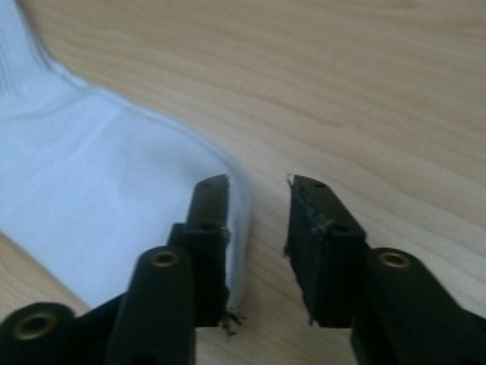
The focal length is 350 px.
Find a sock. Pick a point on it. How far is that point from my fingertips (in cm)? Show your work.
Where the fingertips would meet: pixel (252, 210), depth ≈ 11.2 cm
Sock: pixel (72, 167), depth ≈ 17.2 cm
Ahead = object depth - fingertip depth = 17.2 - 11.2 = 6.0 cm
Right of the fingertips ≈ -8.5 cm
Down from the fingertips ≈ -1.8 cm
Total distance = √(ahead² + right² + down²) = √(6.0² + (-8.5)² + (-1.8)²) = 10.6 cm
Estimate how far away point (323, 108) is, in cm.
17.3
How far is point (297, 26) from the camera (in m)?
0.198
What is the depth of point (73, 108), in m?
0.185
